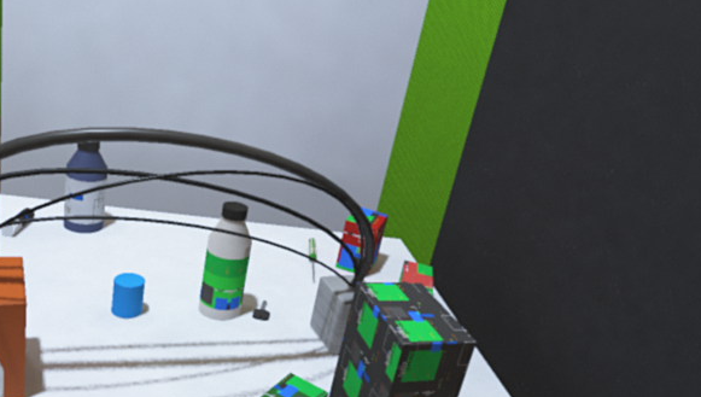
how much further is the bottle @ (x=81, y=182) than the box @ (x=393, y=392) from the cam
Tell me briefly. 0.380 m, approximately.
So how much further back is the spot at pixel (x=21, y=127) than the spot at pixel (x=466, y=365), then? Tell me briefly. The spot at pixel (x=21, y=127) sits 0.603 m further back.
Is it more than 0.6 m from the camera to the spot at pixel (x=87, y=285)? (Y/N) Y
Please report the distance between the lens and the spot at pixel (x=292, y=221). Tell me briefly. 1.277 m or so.
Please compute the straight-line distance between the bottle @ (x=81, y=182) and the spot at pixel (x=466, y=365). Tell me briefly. The distance is about 0.614 m.
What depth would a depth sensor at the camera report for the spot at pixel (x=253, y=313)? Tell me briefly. Close to 0.770 m.
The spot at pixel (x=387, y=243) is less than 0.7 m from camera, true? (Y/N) N
